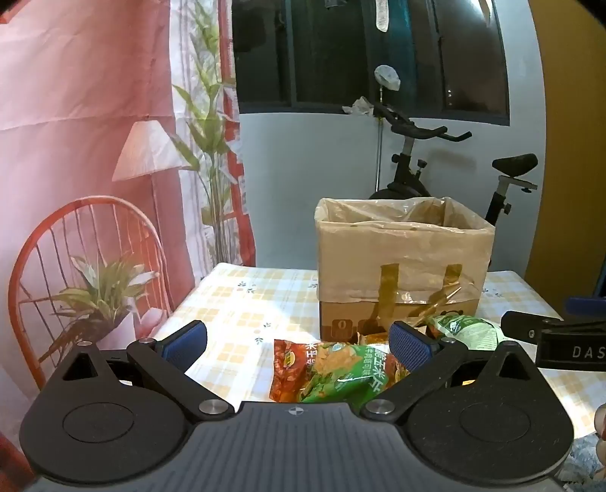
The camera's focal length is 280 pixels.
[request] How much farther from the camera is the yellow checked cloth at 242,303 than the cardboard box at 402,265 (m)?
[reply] 0.22
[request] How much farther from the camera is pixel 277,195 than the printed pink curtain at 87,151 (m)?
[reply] 1.07
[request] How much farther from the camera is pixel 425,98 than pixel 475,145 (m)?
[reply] 0.29
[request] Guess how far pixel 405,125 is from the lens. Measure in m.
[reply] 1.28
